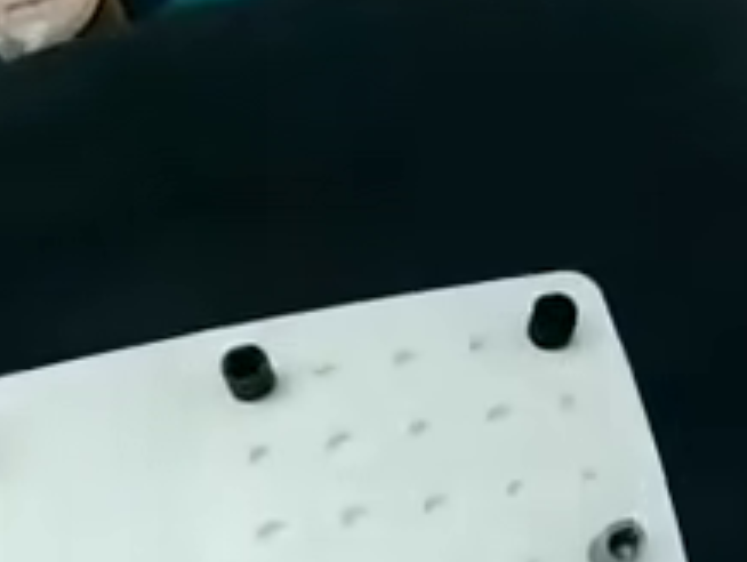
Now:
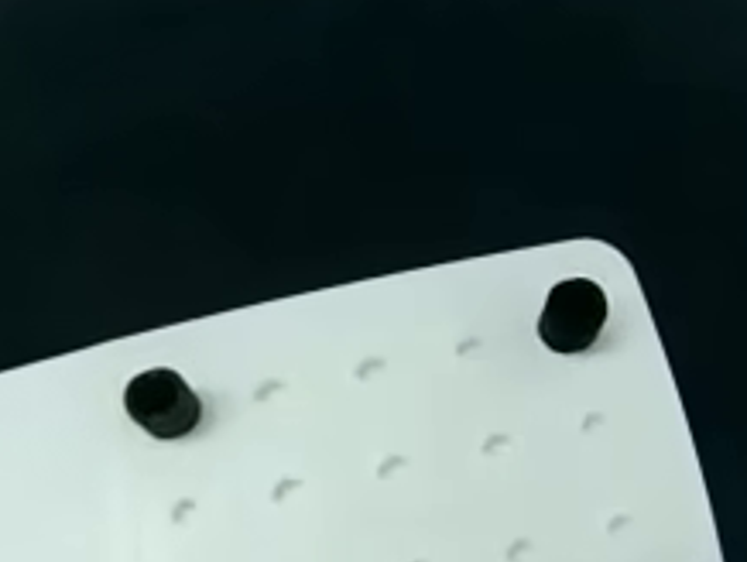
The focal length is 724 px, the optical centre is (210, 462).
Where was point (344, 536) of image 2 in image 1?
[381, 474]
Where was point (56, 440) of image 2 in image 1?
[158, 402]
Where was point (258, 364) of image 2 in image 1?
[318, 352]
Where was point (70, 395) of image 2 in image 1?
[171, 370]
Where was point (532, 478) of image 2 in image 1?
[522, 437]
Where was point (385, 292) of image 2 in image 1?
[415, 305]
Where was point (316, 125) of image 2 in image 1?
[365, 185]
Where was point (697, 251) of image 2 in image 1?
[654, 285]
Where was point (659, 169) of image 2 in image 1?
[628, 225]
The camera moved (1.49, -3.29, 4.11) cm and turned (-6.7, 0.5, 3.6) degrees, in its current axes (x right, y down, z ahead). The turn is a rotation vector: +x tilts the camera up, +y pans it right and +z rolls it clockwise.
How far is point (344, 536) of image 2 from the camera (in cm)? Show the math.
Same point in image 1: (381, 474)
Lens distortion: small
Corrected for the turn = (381, 474) rotated by (6.7, -0.5, -3.6) degrees = (373, 379)
Parallax in y = 379 - 536 = -157 px
Pixels from centre = 379 - 462 = -83 px
Depth = (focal length × move down - pixels from centre × move ahead) / parallax = (724 × (-3.29) - (-83) × 4.11) / (-157) = (-2381.96 - (-341.13)) / (-157) = -2040.83 / (-157) = 13.0 cm
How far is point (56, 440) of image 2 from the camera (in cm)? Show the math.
Same point in image 1: (158, 402)
Lens distortion: small
Corrected for the turn = (158, 402) rotated by (6.7, -0.5, -3.6) degrees = (144, 319)
Parallax in y = 319 - 440 = -121 px
Pixels from centre = 319 - 462 = -143 px
Depth = (focal length × move down - pixels from centre × move ahead) / parallax = (724 × (-3.29) - (-143) × 4.11) / (-121) = (-2381.96 - (-587.73)) / (-121) = -1794.23 / (-121) = 14.8 cm
